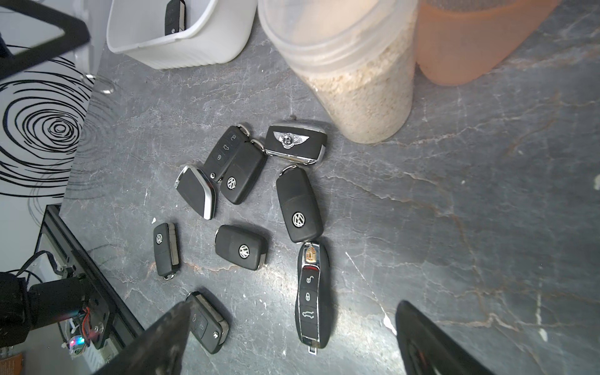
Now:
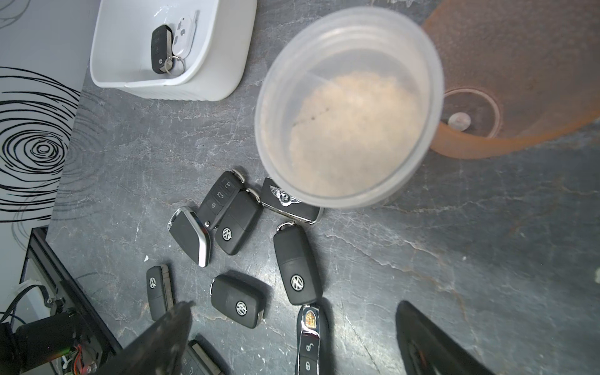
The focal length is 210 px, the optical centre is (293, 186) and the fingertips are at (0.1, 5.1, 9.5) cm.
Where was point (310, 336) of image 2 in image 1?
[311, 268]
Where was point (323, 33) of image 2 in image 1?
out of view
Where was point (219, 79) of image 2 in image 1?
[227, 34]
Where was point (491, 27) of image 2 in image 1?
out of view
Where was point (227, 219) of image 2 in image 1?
[232, 169]
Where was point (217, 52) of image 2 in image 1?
[226, 6]
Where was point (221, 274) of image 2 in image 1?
[225, 225]
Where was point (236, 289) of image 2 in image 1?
[239, 234]
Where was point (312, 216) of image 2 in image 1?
[313, 154]
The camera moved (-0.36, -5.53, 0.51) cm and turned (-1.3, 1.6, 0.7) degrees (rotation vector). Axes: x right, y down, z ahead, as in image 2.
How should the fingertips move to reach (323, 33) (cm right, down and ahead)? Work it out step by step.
Same point in image 1: out of view, so can't triangulate
Estimated depth ≈ 7.8 cm
Right of the camera ≈ 1.1 cm
Down from the camera ≈ -5.3 cm
Offset = (right, down, depth) - fingertips = (1.1, -5.3, 7.8) - (0.1, 5.1, 9.5) = (1.0, -10.4, -1.7) cm
If I closed now, would that point be between the fingertips? no
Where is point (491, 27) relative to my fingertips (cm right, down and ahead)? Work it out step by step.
Same point in image 1: out of view, so can't triangulate
Estimated depth ≈ 11.2 cm
Right of the camera ≈ 10.6 cm
Down from the camera ≈ -8.0 cm
Offset = (right, down, depth) - fingertips = (10.6, -8.0, 11.2) - (0.1, 5.1, 9.5) = (10.5, -13.1, 1.7) cm
If I closed now, would that point be between the fingertips? no
